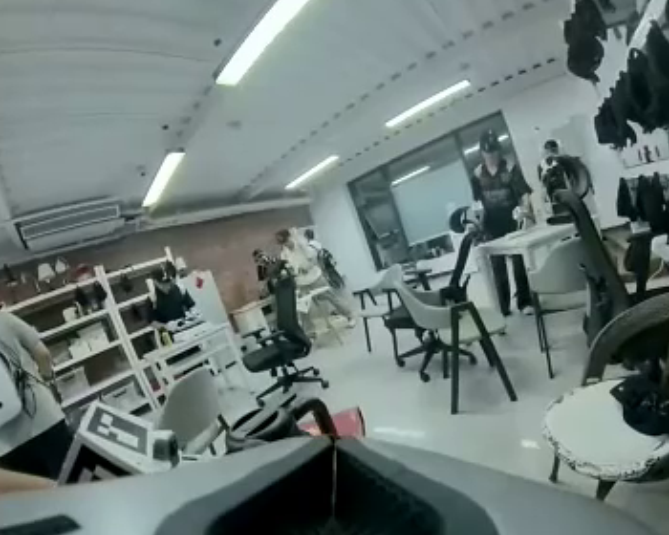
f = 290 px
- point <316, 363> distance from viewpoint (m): 3.05
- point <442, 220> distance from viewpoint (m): 4.52
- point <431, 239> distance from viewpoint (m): 4.62
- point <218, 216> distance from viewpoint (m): 4.92
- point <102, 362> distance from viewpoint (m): 3.05
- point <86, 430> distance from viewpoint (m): 0.16
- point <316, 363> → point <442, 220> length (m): 3.06
